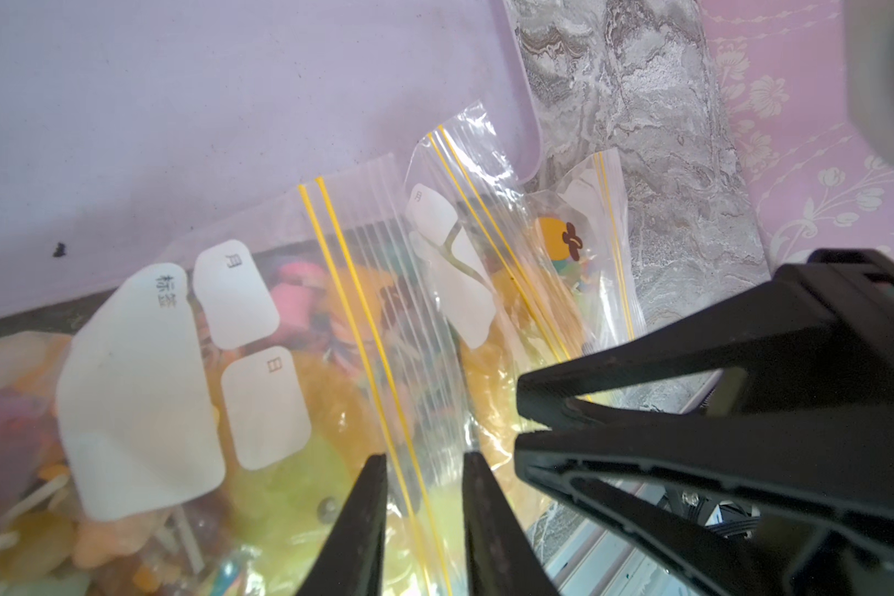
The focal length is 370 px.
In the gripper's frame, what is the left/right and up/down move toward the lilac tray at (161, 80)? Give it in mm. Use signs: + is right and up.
[-110, 81]

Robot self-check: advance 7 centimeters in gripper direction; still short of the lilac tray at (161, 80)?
yep

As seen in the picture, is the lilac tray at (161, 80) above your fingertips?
yep

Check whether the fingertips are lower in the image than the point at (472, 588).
nope

